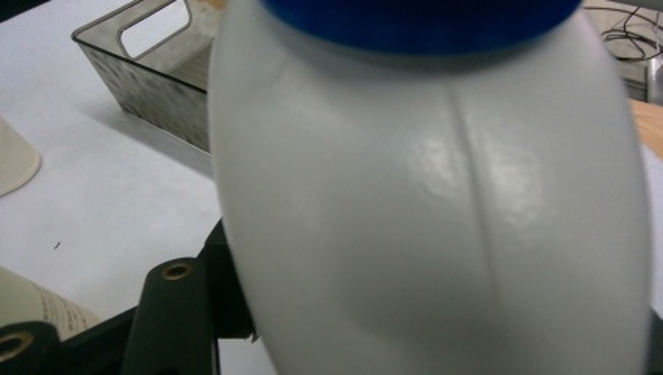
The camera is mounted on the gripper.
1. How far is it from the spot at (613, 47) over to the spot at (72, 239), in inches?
Around 77.2 inches, point to point.
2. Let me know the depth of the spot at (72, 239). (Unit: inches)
Around 9.7 inches.
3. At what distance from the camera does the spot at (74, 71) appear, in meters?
0.367 meters or so.
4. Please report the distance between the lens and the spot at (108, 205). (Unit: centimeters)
I'd say 26.4 centimeters.
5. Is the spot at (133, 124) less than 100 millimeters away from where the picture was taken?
no
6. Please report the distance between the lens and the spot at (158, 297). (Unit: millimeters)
61 millimeters from the camera.
